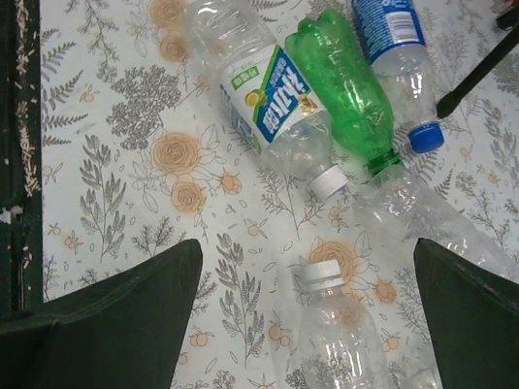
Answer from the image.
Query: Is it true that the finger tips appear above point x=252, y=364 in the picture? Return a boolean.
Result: true
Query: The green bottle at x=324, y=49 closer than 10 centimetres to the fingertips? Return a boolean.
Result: false
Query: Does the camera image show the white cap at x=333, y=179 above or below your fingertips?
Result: above
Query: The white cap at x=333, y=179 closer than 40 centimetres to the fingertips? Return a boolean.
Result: true
